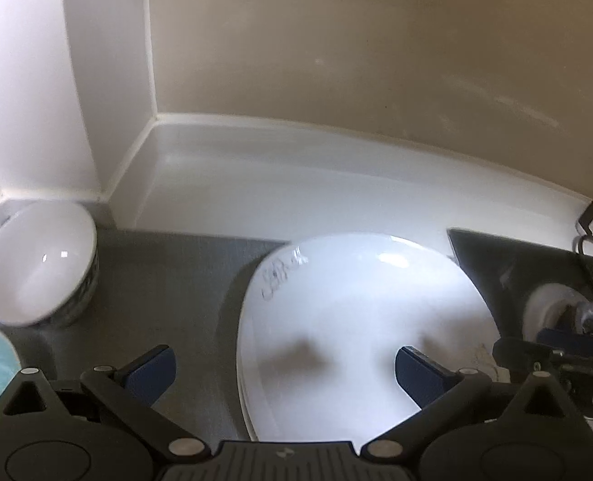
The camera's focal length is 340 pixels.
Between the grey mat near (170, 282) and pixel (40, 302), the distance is 12.2 centimetres.
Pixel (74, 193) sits 26.3 centimetres from the camera.
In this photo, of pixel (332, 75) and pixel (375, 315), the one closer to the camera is pixel (375, 315).
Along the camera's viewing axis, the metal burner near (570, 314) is 27.4 centimetres out.
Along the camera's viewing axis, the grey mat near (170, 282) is 27.1 centimetres out.
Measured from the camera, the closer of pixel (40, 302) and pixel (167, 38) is pixel (40, 302).
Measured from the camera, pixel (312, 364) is 23.5 centimetres away.
